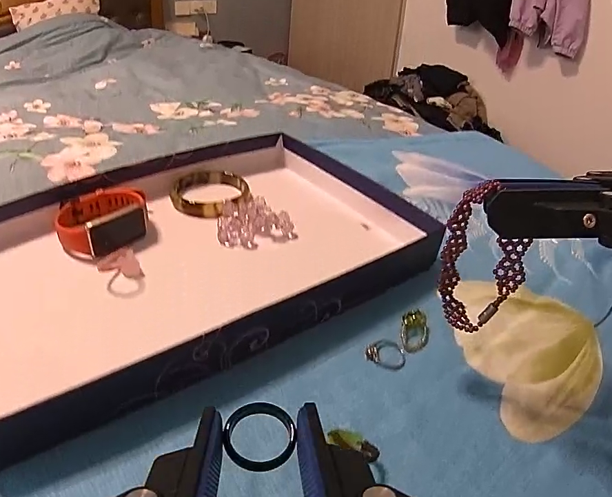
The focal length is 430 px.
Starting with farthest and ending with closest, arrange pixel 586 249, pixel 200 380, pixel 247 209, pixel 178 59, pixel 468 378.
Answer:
1. pixel 178 59
2. pixel 586 249
3. pixel 247 209
4. pixel 468 378
5. pixel 200 380

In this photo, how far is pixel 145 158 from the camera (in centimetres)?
53.0

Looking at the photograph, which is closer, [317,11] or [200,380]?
[200,380]

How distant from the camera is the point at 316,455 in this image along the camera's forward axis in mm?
91

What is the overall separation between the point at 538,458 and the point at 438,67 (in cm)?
182.5

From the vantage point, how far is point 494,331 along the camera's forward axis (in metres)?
0.242

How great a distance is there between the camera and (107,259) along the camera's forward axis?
0.820 feet

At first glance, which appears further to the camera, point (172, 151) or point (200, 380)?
point (172, 151)

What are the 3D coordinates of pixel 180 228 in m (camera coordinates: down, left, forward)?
(-0.015, 0.087, 0.289)

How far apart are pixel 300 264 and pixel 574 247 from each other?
0.904 feet

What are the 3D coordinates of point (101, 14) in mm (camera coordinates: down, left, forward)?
(-1188, 937, 1676)

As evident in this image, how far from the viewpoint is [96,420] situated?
153mm

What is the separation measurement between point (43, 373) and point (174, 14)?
241.2 centimetres

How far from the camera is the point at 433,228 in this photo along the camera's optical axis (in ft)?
0.934

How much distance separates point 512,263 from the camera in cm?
15.9

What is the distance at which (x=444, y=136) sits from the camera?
0.558 meters

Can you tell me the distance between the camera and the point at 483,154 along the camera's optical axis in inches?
20.41

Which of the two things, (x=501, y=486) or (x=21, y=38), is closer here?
(x=501, y=486)

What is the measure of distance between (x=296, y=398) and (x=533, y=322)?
0.173 meters

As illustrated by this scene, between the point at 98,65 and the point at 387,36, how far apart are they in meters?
1.402

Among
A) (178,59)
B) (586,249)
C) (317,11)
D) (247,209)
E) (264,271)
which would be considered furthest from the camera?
(317,11)

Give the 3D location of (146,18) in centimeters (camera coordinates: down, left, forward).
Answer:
(-122.8, 77.5, 187.0)

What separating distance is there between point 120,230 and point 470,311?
22.9 cm
